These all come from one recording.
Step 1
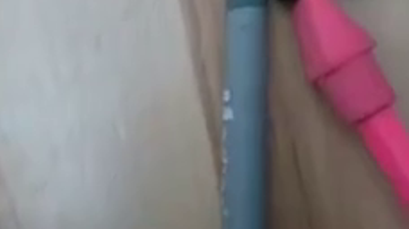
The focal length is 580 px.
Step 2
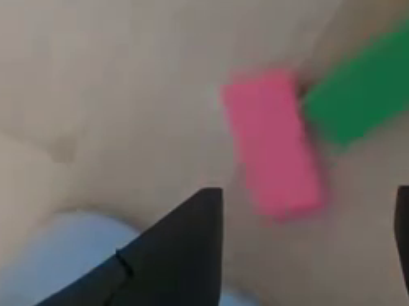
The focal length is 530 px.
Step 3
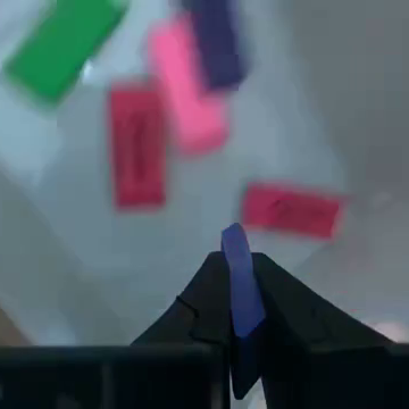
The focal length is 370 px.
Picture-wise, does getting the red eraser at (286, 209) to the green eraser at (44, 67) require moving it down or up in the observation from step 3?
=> up
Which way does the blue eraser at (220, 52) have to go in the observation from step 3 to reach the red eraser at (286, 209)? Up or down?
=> down
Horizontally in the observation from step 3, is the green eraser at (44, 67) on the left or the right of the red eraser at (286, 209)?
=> left
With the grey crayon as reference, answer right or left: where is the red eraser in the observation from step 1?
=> right
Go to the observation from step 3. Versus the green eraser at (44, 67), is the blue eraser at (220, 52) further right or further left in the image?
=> right
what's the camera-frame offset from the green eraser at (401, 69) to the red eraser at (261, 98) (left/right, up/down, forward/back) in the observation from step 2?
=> left 1.5in, then down 0.3in, then forward 0.3in
